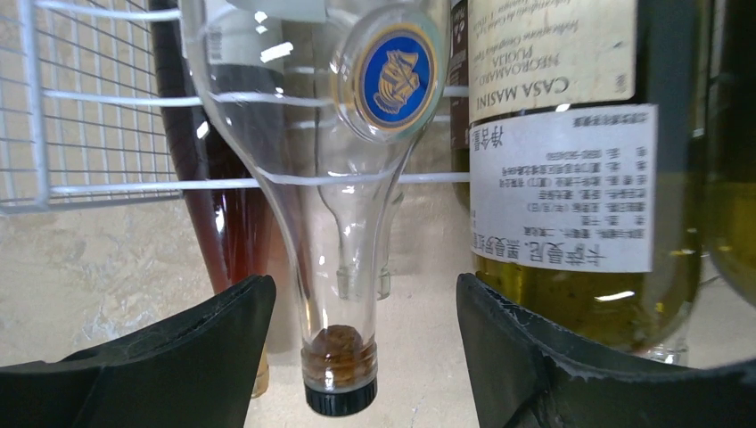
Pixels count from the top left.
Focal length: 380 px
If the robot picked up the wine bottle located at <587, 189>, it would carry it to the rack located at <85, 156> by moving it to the left in the frame.
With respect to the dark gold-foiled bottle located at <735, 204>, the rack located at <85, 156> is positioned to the left in the frame.
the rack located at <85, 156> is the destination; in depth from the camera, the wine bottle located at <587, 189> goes farther
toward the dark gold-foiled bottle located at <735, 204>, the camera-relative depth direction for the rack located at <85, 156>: closer
